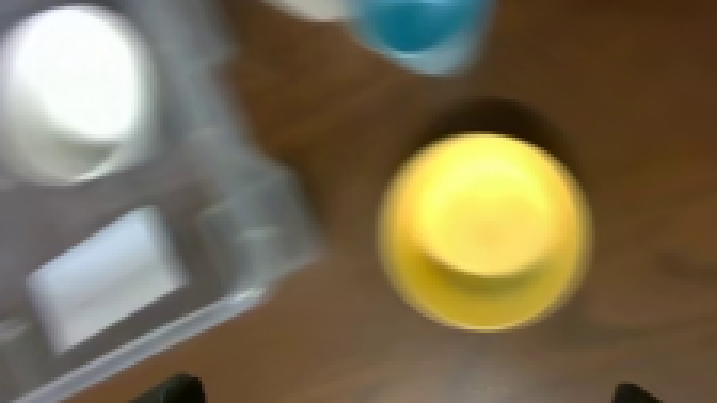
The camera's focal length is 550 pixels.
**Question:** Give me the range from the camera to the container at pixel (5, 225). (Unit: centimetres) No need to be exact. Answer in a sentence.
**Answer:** The depth at the container at pixel (5, 225) is 48 cm.

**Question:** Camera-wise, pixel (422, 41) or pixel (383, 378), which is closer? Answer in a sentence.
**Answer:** Out of pixel (422, 41) and pixel (383, 378), closest to the camera is pixel (422, 41).

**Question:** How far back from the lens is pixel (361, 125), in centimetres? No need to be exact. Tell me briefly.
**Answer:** The range from the camera to pixel (361, 125) is 40 cm.

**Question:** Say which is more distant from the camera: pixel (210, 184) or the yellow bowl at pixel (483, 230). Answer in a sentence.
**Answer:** Comparing pixel (210, 184) with the yellow bowl at pixel (483, 230), the object at greater depth is pixel (210, 184).

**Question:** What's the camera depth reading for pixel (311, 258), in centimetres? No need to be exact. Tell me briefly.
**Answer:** Pixel (311, 258) has a depth from the camera of 40 cm.

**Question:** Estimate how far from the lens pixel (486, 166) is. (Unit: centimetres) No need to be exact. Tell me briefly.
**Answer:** Pixel (486, 166) lies at roughly 36 cm from the camera.

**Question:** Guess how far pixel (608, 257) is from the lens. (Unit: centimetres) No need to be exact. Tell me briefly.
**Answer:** In camera coordinates, pixel (608, 257) has a depth of 35 cm.

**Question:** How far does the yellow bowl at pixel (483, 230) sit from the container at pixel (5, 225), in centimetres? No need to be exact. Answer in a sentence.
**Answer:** Measured in 3D, the distance from the container at pixel (5, 225) to the yellow bowl at pixel (483, 230) is 39 cm.

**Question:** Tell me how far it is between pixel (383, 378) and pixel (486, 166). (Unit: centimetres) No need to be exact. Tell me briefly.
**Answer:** The straight-line distance between pixel (383, 378) and pixel (486, 166) is 17 cm.

